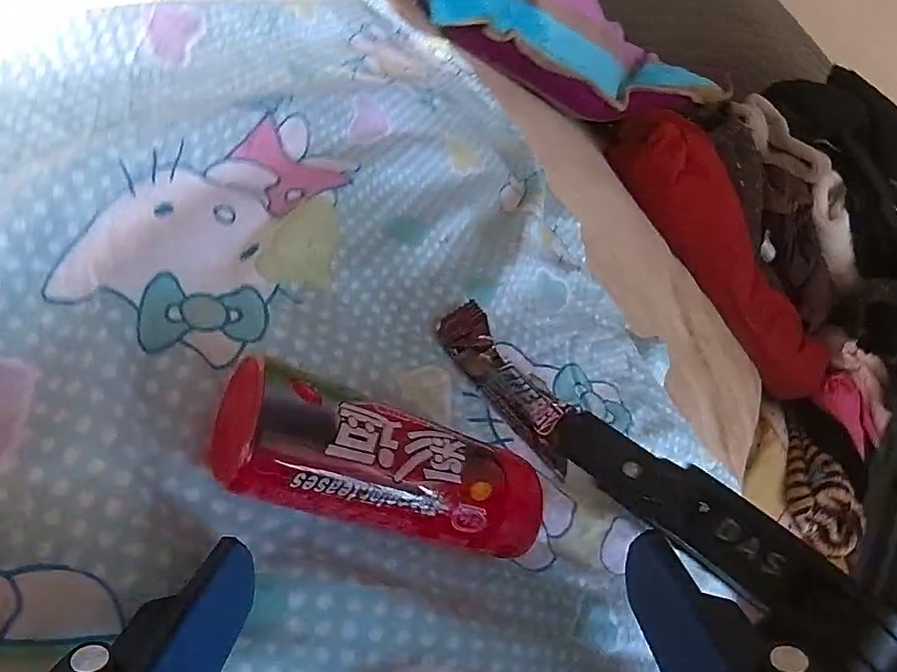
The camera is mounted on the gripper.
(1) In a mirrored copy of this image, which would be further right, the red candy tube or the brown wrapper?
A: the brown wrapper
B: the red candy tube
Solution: B
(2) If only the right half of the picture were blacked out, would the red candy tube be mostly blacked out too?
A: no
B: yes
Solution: A
